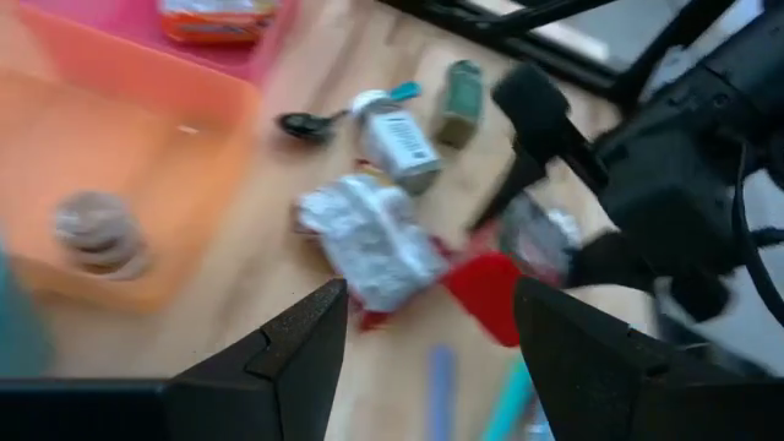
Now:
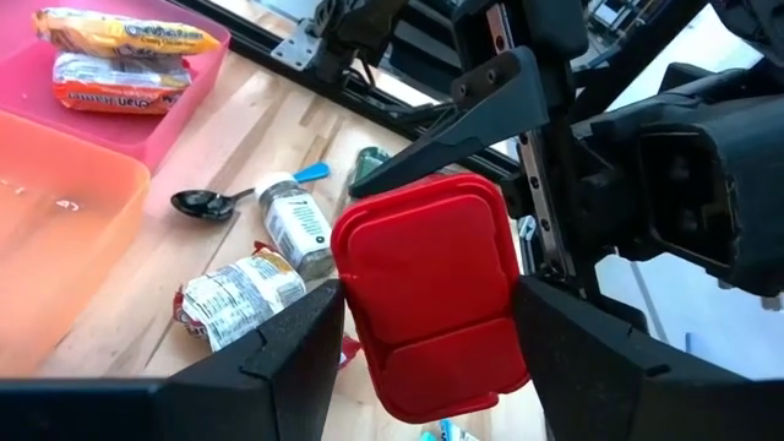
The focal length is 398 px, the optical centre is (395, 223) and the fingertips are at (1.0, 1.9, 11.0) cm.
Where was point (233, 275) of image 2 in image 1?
[342, 188]
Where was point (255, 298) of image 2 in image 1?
[364, 209]
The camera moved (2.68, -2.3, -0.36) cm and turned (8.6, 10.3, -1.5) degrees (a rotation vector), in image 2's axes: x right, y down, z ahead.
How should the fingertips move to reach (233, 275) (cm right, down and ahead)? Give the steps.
Match in image 1: (342, 188)
Lens distortion: small
Corrected for the turn = (342, 188) rotated by (-8.6, -10.3, 1.5) degrees = (267, 245)
Shift in x = 267 - 233 = 34 px
Pixels from centre = 267 - 395 = -128 px
Depth = (focal length × move right - pixels from centre × move ahead) / shift = (398 × 2.68 - (-128) × (-0.36)) / 34 = (1066.64 - 46.08) / 34 = 1020.56 / 34 = 30.0 cm
Right of the camera = (x - centre x) × depth / focal length = (233 - 395) × 30.0 / 398 = -12.2 cm
Down from the camera = (y - centre y) × depth / focal length = (275 - 223) × 30.0 / 398 = 3.9 cm
Offset = (right, down, depth) - fingertips = (-12.2, 3.9, 30.0) - (1.0, 1.9, 11.0) = (-13.2, 2.0, 19.0) cm
Between the fingers? no
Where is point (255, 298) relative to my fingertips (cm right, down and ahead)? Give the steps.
Match in image 1: (364, 209)
Lens distortion: small
Corrected for the turn = (364, 209) rotated by (-8.6, -10.3, 1.5) degrees = (289, 268)
Shift in x = 289 - 255 = 34 px
Pixels from centre = 289 - 395 = -106 px
Depth = (focal length × move right - pixels from centre × move ahead) / shift = (398 × 2.68 - (-106) × (-0.36)) / 34 = (1066.64 - 38.16) / 34 = 1028.48 / 34 = 30.2 cm
Right of the camera = (x - centre x) × depth / focal length = (255 - 395) × 30.2 / 398 = -10.6 cm
Down from the camera = (y - centre y) × depth / focal length = (298 - 223) × 30.2 / 398 = 5.7 cm
Offset = (right, down, depth) - fingertips = (-10.6, 5.7, 30.2) - (1.0, 1.9, 11.0) = (-11.6, 3.8, 19.2) cm
Between the fingers? no
